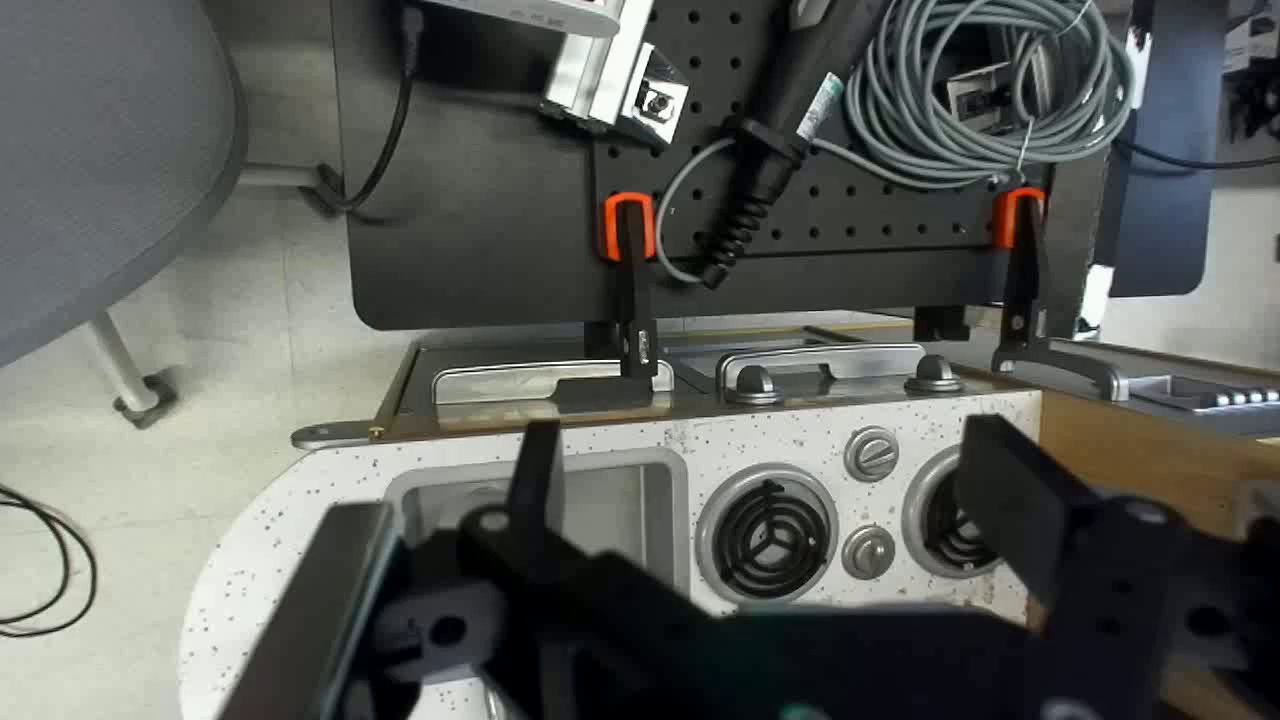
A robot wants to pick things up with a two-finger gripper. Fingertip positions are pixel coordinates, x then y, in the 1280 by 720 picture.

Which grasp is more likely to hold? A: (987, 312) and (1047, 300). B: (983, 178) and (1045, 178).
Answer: A

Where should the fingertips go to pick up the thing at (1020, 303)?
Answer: [[980, 278], [1056, 270]]

